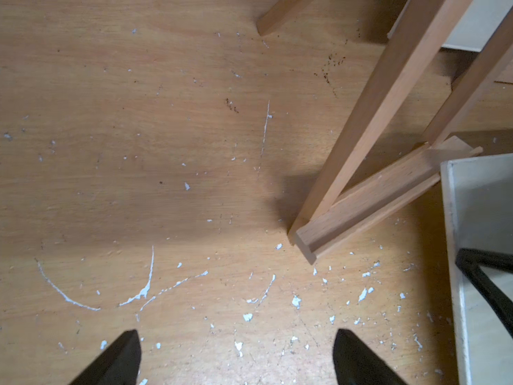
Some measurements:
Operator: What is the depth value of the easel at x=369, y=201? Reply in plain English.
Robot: From the viewpoint of this photo, the easel at x=369, y=201 is 0.210 m away.
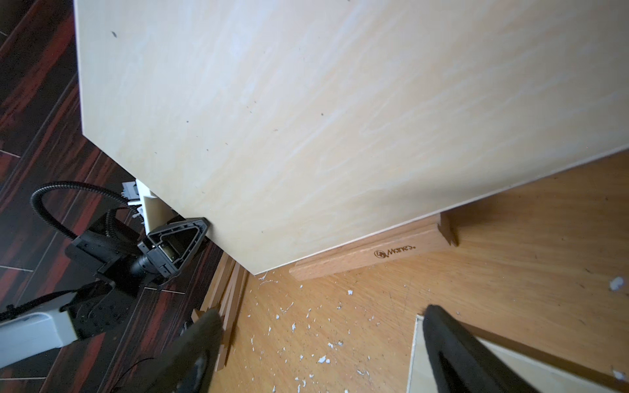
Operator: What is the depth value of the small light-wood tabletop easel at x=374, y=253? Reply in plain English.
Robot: From the viewpoint of this photo, the small light-wood tabletop easel at x=374, y=253 is 0.233 m away.
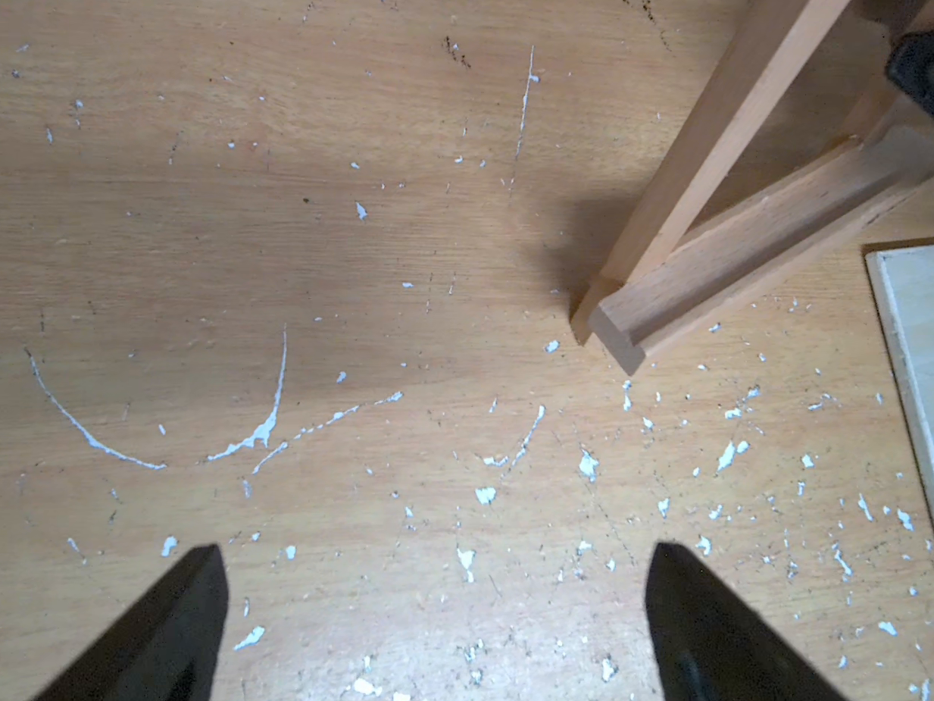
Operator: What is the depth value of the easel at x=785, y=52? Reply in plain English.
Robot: From the viewpoint of this photo, the easel at x=785, y=52 is 0.140 m away.
